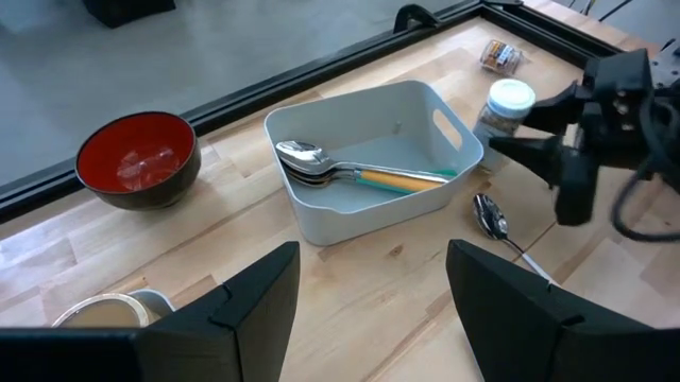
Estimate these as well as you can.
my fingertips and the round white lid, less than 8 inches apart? No
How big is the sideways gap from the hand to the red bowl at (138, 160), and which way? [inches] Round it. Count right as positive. -9
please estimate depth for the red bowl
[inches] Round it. 15
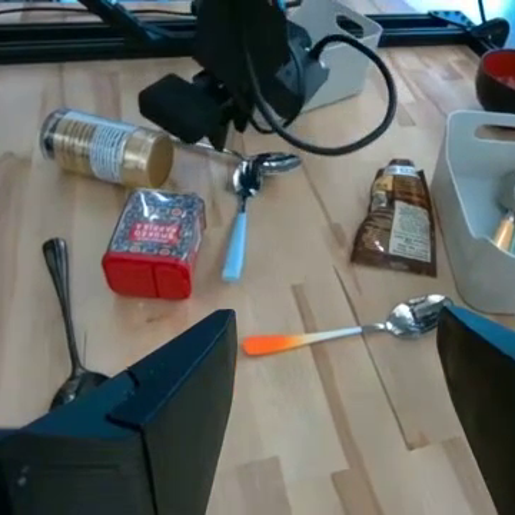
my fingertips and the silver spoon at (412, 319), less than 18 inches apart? Yes
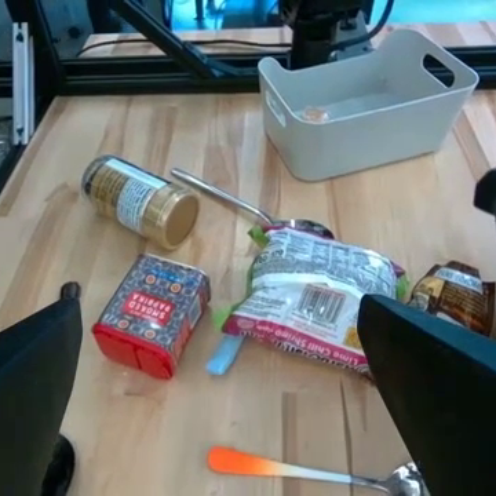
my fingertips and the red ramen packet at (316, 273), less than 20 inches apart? Yes
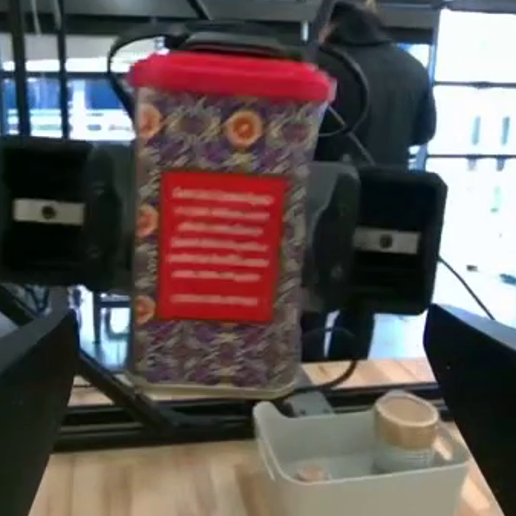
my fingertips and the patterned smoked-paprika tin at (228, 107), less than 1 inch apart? No
